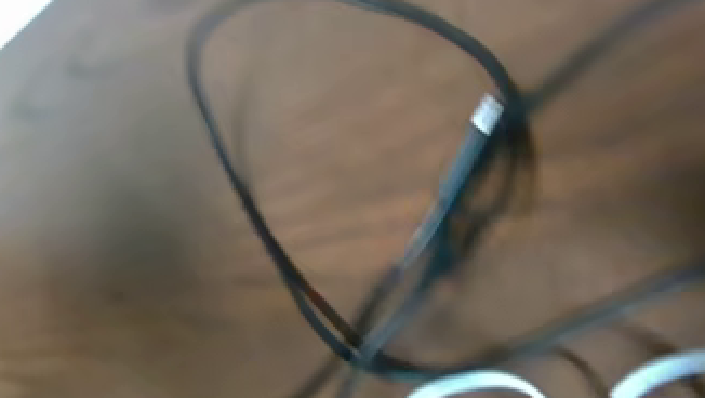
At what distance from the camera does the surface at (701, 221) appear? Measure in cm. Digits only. 21.9
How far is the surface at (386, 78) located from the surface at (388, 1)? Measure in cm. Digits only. 4.2
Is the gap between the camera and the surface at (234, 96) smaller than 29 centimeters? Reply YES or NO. NO
